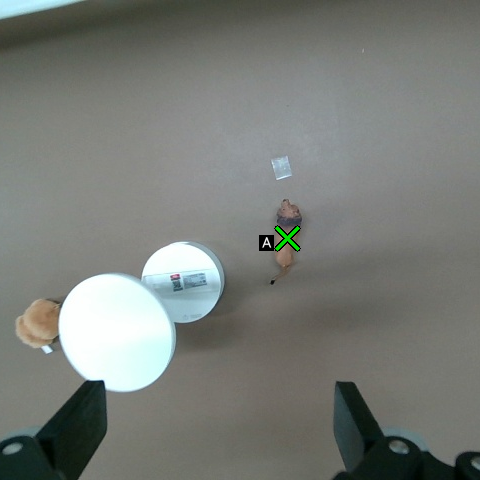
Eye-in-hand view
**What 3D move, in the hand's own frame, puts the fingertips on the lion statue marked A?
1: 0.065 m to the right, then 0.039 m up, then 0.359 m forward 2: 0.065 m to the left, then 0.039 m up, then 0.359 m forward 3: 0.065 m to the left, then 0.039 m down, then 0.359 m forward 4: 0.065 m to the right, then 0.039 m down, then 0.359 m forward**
1

